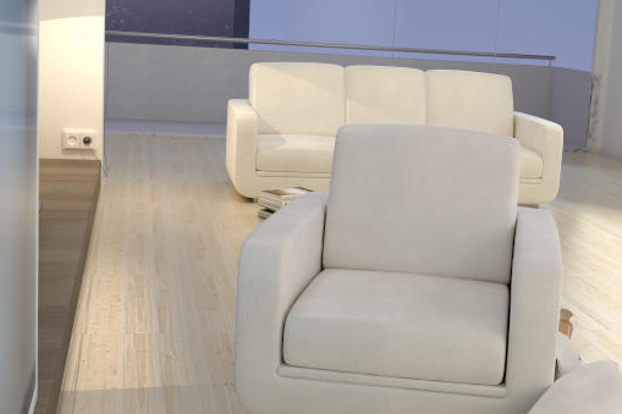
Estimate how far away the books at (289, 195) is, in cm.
635.4
